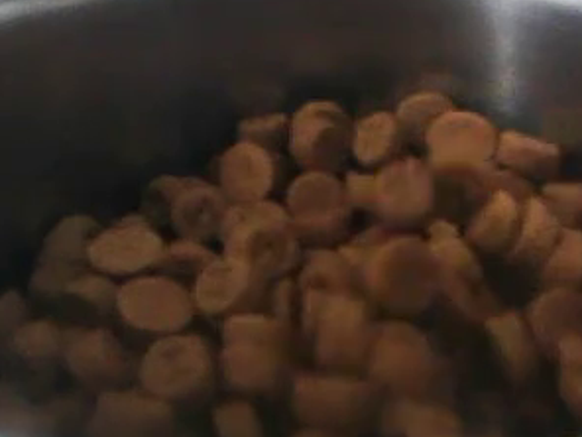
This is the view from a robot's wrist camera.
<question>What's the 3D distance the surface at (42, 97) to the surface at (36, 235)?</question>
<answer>18 millimetres</answer>
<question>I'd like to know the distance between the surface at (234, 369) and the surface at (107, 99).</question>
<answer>49 millimetres</answer>
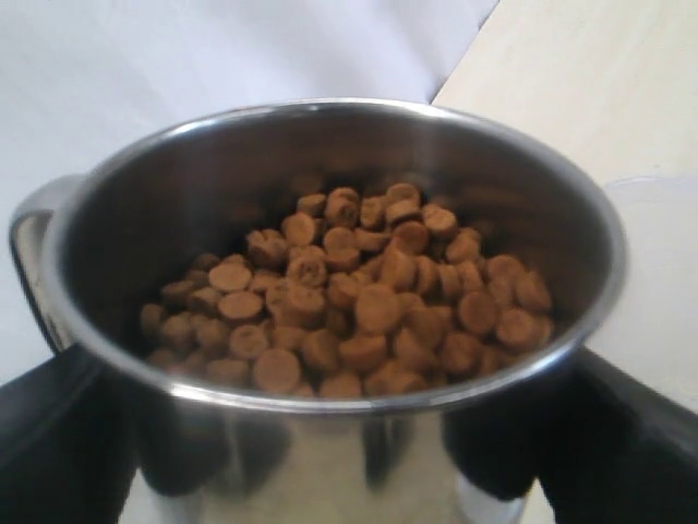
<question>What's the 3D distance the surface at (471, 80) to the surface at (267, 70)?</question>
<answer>244 millimetres</answer>
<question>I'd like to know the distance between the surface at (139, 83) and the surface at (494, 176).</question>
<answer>276 millimetres</answer>
